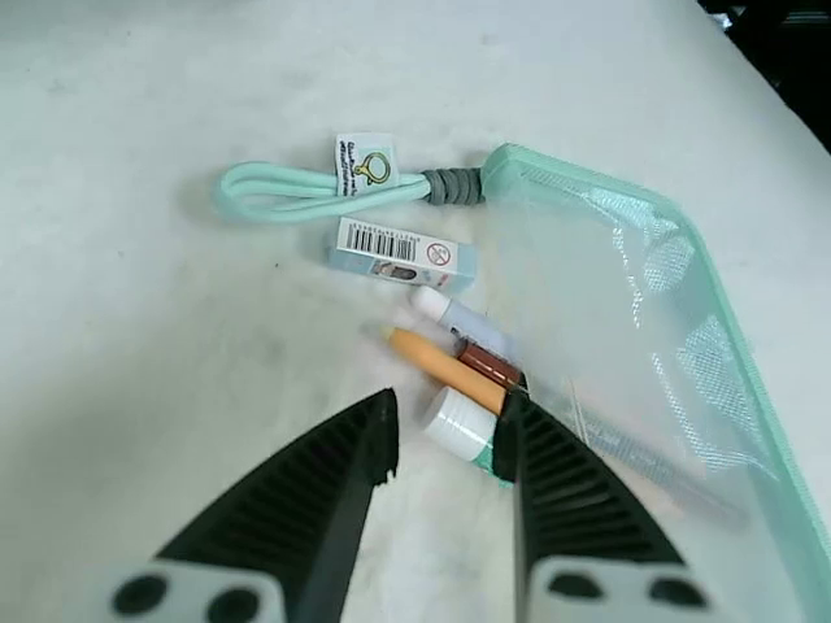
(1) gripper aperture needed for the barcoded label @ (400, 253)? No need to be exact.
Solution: Something like 2 cm.
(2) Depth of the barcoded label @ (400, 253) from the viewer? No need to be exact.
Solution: The camera is 23 cm from the barcoded label @ (400, 253).
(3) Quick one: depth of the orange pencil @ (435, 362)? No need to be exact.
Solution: Roughly 22 cm from the viewpoint.
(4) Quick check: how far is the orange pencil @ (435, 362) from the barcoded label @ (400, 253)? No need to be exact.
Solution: Straight line: 4 cm.
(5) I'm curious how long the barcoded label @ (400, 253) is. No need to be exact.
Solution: around 6 cm
